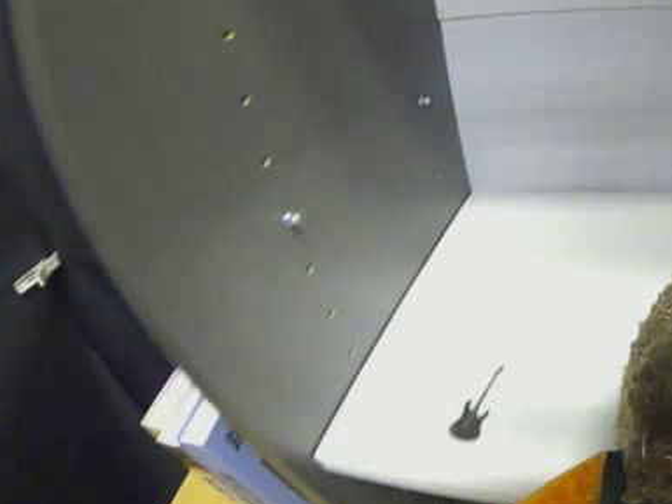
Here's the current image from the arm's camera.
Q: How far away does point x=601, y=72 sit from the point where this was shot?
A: Point x=601, y=72 sits about 33.2 centimetres away.
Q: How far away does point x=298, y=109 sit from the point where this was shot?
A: Point x=298, y=109 sits about 26.6 centimetres away.
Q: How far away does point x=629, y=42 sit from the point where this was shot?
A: Point x=629, y=42 sits about 30.9 centimetres away.
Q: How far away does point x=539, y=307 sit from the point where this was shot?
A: Point x=539, y=307 sits about 30.9 centimetres away.
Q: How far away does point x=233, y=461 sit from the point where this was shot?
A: Point x=233, y=461 sits about 46.2 centimetres away.
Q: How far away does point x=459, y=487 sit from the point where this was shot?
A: Point x=459, y=487 sits about 23.5 centimetres away.
